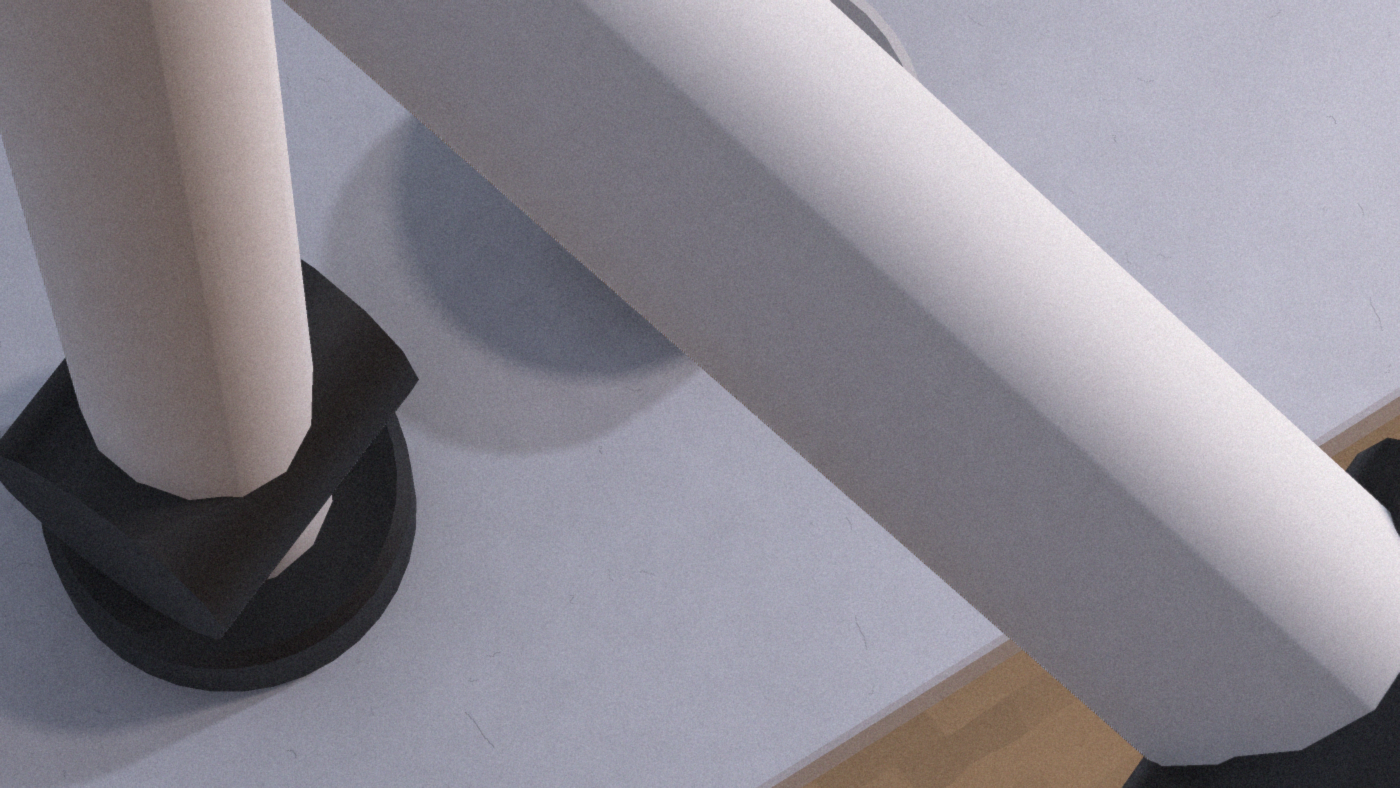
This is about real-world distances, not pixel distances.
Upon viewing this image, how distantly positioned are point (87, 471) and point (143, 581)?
5.4 cm

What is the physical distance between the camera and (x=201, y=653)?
1.413m

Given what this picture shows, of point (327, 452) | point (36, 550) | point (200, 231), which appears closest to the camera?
point (200, 231)

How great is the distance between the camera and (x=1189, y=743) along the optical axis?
2.887ft

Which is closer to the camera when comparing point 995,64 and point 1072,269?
point 1072,269

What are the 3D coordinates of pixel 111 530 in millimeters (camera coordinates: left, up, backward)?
(159, -37, -1328)

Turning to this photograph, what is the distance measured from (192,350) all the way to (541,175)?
0.367 metres

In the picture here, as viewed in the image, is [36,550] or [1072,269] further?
[36,550]

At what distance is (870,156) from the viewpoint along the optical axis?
33.11 inches

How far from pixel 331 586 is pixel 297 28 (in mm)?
191

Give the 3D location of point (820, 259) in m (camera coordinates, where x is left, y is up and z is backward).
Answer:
(-0.021, 0.023, -0.840)

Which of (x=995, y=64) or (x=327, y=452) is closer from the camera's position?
(x=327, y=452)

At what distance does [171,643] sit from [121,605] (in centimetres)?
1.9

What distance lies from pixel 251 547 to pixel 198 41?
14.17 inches

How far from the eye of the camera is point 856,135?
2.758 ft

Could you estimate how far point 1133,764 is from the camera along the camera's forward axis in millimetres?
2101

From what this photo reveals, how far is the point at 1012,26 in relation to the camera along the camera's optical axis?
1509mm

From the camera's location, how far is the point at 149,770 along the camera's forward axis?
1438 millimetres

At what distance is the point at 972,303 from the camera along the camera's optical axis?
0.847 metres

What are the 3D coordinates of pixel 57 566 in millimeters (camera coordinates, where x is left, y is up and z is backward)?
(186, -50, -1424)

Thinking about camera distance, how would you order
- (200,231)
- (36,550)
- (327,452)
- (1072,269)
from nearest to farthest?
(1072,269) < (200,231) < (327,452) < (36,550)

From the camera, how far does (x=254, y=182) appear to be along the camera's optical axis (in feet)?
3.636
